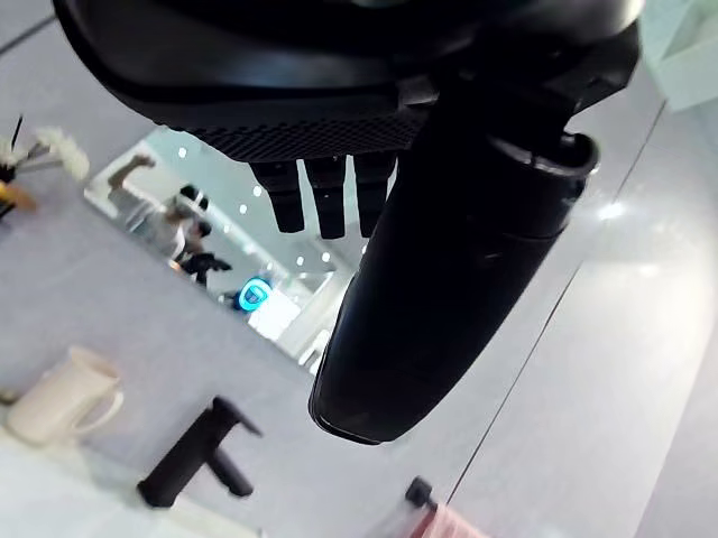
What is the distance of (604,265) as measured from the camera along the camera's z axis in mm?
1108

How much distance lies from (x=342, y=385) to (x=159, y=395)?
620 mm

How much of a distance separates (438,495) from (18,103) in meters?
1.090

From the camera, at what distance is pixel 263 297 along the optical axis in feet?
2.160

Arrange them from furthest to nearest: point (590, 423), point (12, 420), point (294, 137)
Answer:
1. point (590, 423)
2. point (12, 420)
3. point (294, 137)

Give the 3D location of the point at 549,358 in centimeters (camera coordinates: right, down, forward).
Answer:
(49.4, 21.4, 96.4)

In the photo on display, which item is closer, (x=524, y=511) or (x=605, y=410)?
(x=524, y=511)

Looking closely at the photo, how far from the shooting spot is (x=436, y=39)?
4.5 centimetres

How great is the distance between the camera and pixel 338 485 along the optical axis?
2.263 feet

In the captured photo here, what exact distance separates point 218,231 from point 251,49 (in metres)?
0.650

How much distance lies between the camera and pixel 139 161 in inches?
23.24

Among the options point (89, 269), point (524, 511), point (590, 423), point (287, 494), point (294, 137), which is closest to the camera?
point (294, 137)

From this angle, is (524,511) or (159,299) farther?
(524,511)

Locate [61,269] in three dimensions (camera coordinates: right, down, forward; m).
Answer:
(-0.489, -0.021, 0.523)

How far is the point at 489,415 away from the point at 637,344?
0.653 meters

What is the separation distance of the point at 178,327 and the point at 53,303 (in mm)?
176

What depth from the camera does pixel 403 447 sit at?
757 mm

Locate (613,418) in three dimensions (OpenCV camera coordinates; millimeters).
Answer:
(726, 414, 1034)

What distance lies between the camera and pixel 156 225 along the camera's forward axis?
59.3 centimetres

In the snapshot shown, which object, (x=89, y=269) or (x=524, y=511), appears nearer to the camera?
(x=89, y=269)

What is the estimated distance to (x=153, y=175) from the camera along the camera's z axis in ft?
1.957

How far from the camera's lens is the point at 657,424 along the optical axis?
3.661 ft

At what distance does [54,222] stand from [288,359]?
1.435 ft
